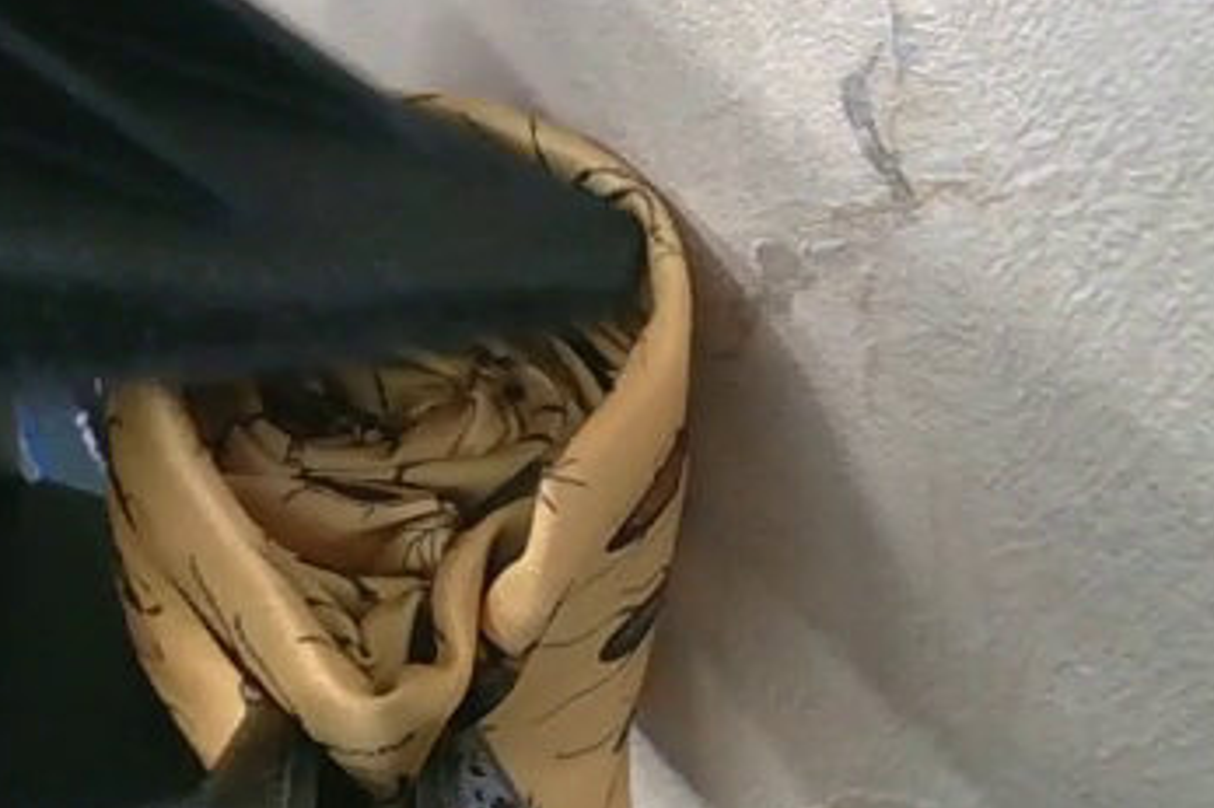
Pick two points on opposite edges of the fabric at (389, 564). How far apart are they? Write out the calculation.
True size ≈ 5.7 cm
Edges: (156, 681), (685, 417)
Size in pixels = √((685 − 156)² + (681 − 417)²) = 591 px
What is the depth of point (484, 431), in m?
0.142
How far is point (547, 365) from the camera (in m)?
0.146
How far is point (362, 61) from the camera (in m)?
0.209
